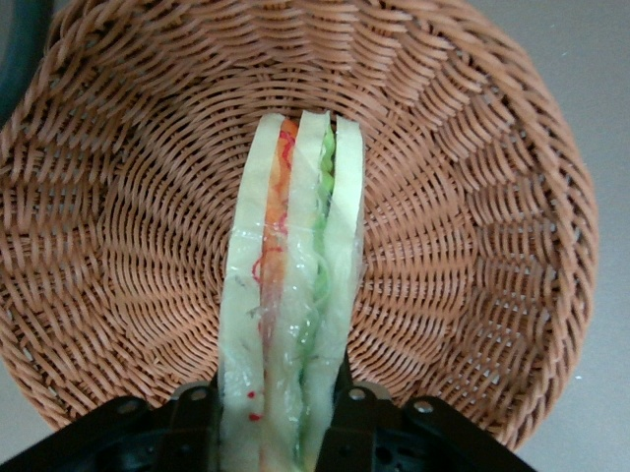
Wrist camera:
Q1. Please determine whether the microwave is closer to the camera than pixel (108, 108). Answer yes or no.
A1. The camera can't see the microwave from here.

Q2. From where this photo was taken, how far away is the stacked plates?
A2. I'd need a view that shows the stacked plates, and this one doesn't.

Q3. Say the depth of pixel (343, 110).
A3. 19.1 cm

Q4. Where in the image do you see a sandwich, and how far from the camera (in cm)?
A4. (292, 296), 13.4 cm

